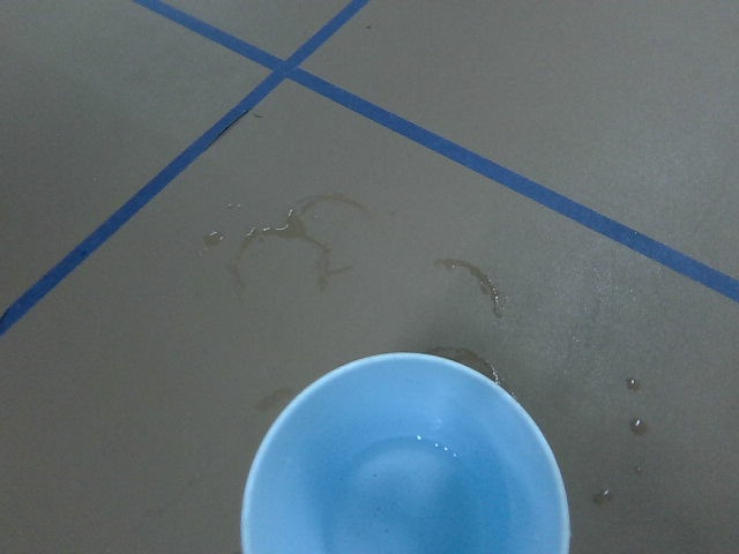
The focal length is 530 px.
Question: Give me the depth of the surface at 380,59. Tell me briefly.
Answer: The depth of the surface at 380,59 is 12.7 in.

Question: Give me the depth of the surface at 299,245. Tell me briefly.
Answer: The depth of the surface at 299,245 is 10.4 in.

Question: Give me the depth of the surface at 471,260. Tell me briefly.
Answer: The depth of the surface at 471,260 is 9.9 in.

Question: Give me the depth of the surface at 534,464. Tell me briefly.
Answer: The depth of the surface at 534,464 is 6.5 in.

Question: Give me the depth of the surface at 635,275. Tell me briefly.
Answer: The depth of the surface at 635,275 is 9.5 in.

